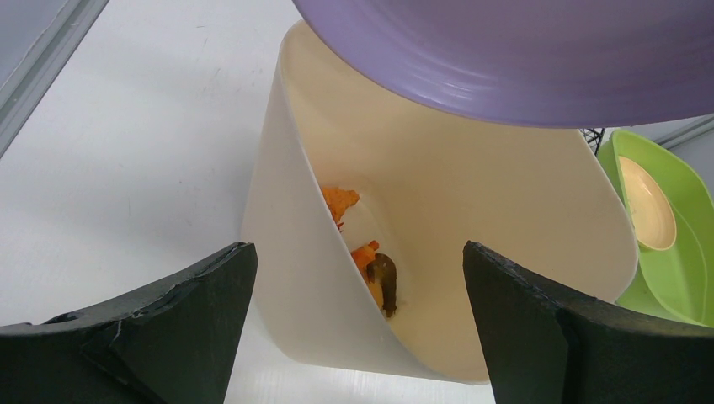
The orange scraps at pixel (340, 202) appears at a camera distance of 17.6 inches.
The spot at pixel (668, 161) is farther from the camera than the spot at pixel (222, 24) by 9.4 inches.
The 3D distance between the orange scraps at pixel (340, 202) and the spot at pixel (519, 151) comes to 8.6 inches.
